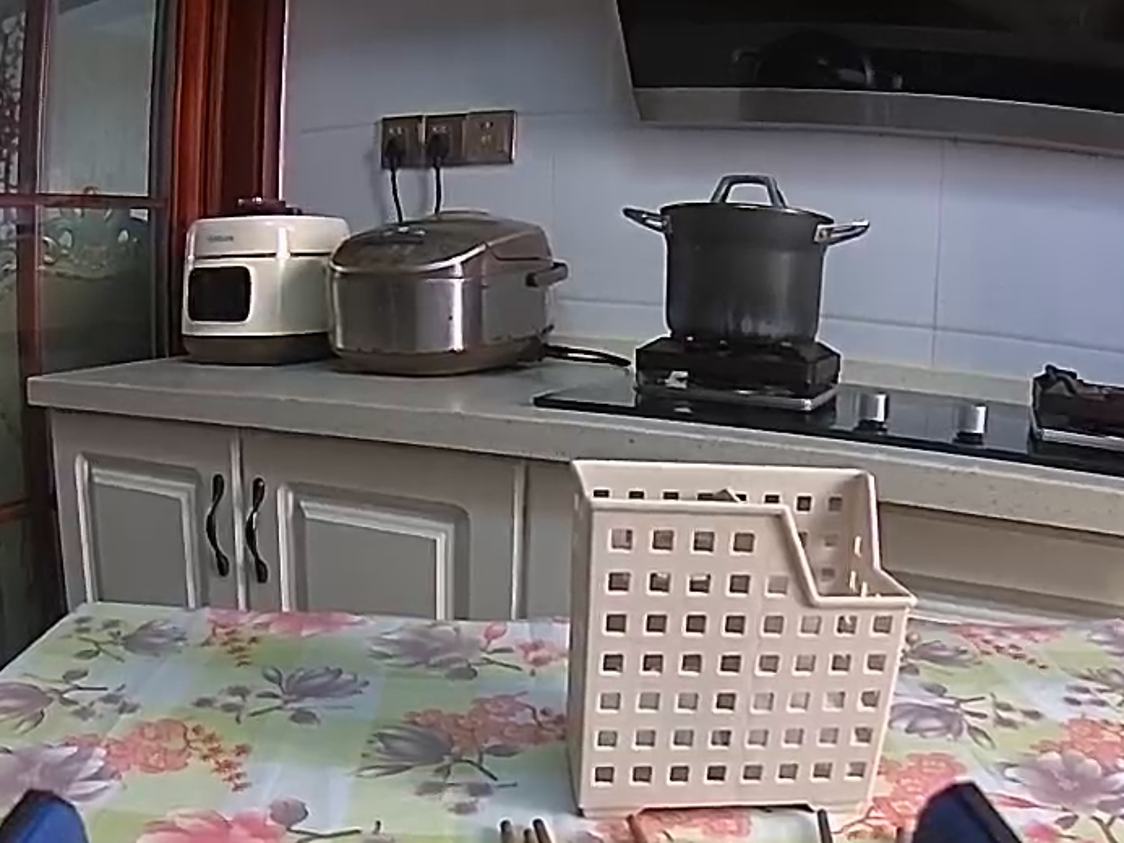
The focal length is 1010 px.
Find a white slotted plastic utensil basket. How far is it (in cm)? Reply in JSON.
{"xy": [735, 618], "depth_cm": 41.6}
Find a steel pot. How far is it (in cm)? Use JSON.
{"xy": [745, 268], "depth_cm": 107.6}
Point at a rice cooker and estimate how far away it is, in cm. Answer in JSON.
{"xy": [258, 260], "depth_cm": 138.5}
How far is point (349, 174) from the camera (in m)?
1.706
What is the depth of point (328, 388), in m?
1.197
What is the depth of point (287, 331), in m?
1.409
